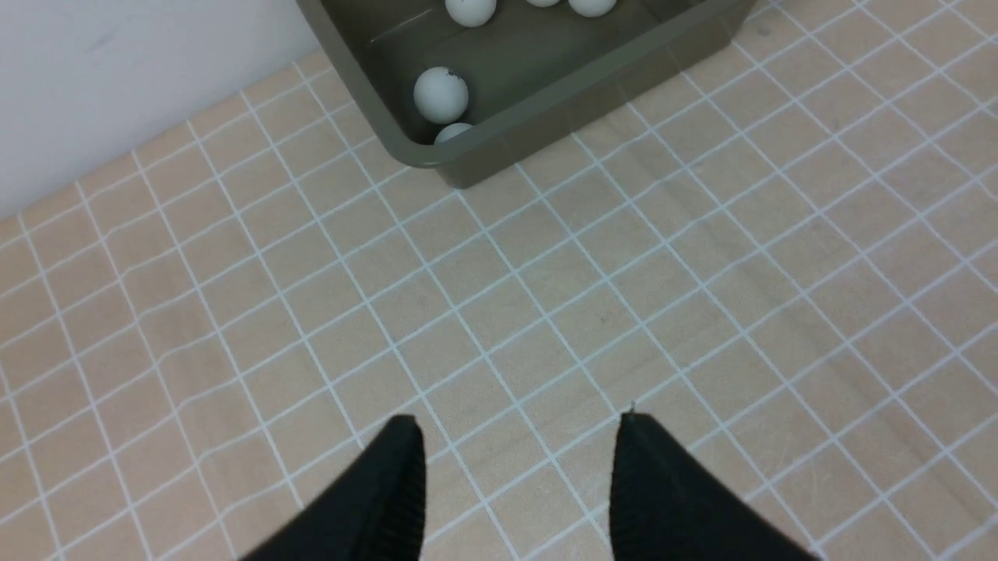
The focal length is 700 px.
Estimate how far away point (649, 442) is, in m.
0.10
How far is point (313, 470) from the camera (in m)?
0.44
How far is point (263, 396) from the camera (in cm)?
46.2
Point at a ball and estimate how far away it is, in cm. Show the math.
Position in the image: (441, 88)
Edges: (420, 75), (460, 115)
Apparent span = √((460 − 420)² + (115 − 75)²) = 57 px
Actual span ≈ 4.0 cm
Distance from the camera = focal length × actual span ÷ apparent span = 700 × 4.0 ÷ 57 = 49.1 cm
